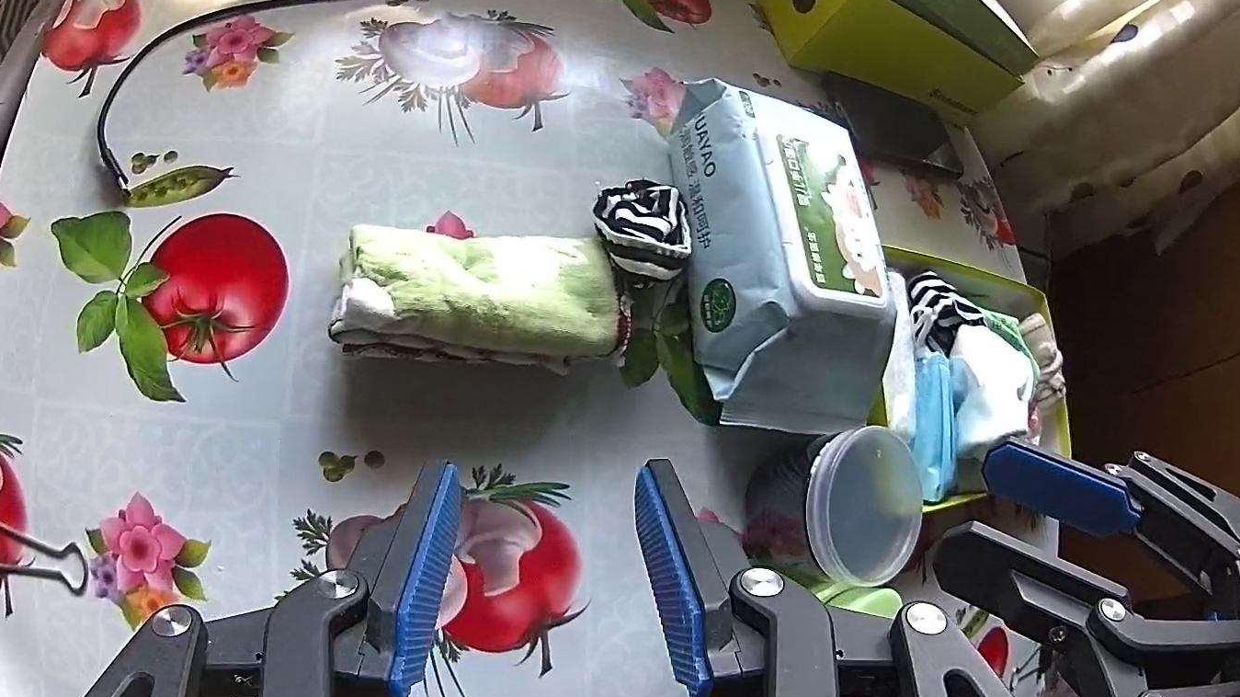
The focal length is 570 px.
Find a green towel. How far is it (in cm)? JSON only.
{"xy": [415, 293], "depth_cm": 19.1}
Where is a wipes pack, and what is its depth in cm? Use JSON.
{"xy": [788, 277], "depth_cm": 21.6}
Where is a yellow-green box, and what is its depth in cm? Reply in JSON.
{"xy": [829, 19], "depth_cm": 31.8}
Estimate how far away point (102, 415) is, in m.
0.18
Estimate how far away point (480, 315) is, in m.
0.20
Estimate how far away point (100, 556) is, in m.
0.17
